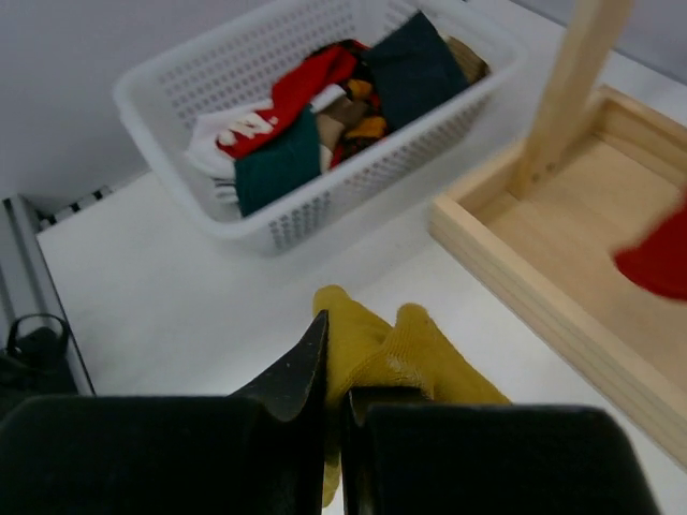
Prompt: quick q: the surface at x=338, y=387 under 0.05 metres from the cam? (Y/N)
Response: N

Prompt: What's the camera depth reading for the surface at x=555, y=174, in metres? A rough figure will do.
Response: 0.43 metres or so.

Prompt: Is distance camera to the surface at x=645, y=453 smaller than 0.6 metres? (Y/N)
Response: Y

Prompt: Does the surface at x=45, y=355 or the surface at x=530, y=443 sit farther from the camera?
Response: Looks like the surface at x=45, y=355.

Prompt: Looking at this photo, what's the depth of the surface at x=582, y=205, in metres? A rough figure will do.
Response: It's about 0.41 metres away.

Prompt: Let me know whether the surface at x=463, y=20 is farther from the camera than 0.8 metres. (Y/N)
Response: N

